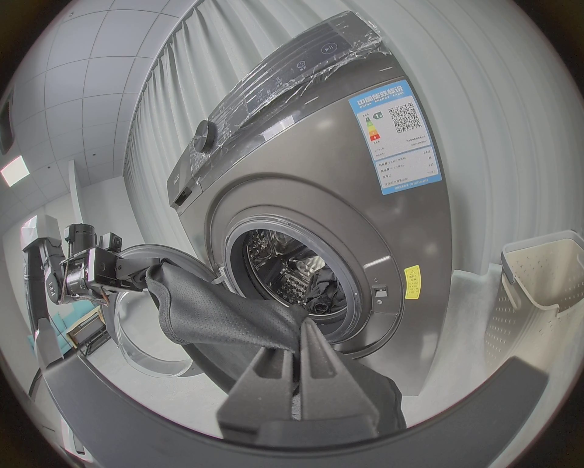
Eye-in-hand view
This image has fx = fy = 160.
The estimated depth of the spot at (397, 290) from the camera is 192 mm.
The extra depth of the spot at (275, 94) over the spot at (347, 100) is 23 mm.
The estimated depth of the spot at (402, 247) from the camera is 167 mm.
